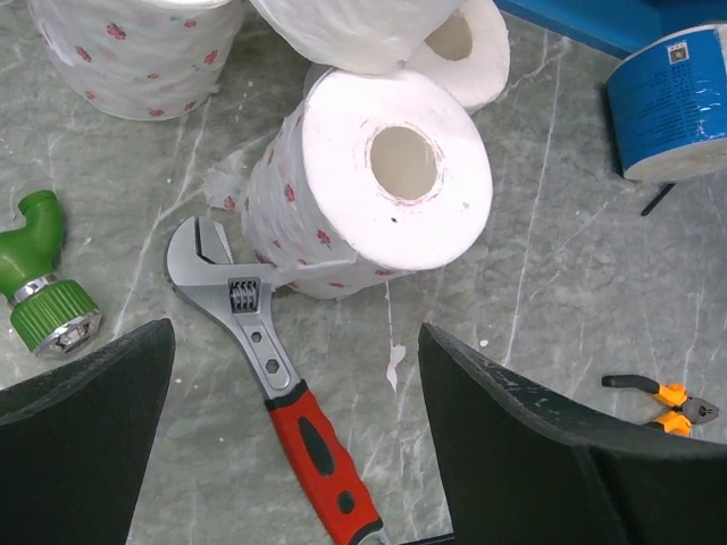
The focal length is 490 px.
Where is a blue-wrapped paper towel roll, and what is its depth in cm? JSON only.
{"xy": [692, 125], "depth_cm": 41.1}
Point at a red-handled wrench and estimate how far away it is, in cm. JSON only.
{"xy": [226, 290], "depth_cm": 30.2}
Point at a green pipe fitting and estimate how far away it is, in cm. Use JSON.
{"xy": [6, 263], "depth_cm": 24.7}
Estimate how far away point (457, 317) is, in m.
0.382
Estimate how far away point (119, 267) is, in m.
0.294
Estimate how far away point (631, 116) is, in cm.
45.7
